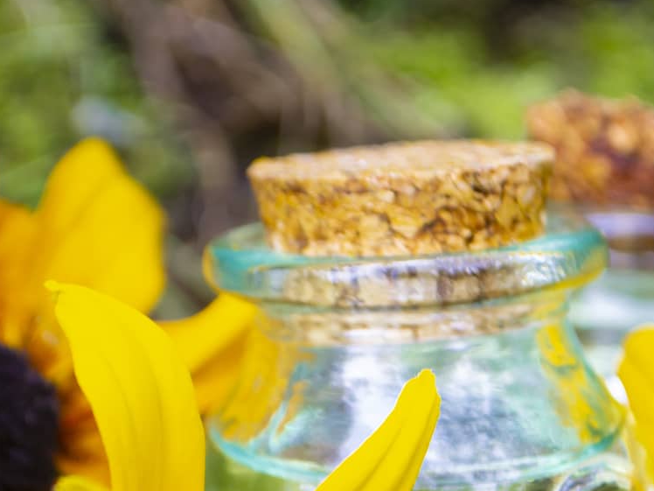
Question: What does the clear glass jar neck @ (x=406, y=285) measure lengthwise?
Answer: 0.041 m.

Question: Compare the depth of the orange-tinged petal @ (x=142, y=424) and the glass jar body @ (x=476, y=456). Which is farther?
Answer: The glass jar body.

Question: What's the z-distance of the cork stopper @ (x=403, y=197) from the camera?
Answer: 0.210 m.

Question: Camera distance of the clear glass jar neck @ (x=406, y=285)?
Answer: 0.209 m.

